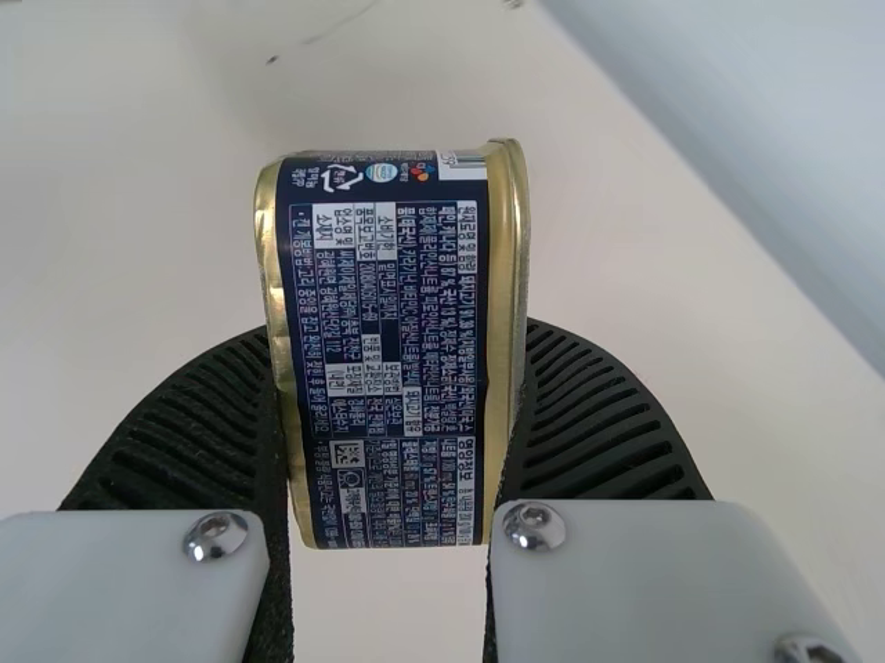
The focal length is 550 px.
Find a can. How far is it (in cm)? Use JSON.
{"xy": [394, 352], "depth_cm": 9.6}
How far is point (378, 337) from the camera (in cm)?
9.5
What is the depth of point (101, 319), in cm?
34.0
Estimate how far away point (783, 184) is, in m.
0.422
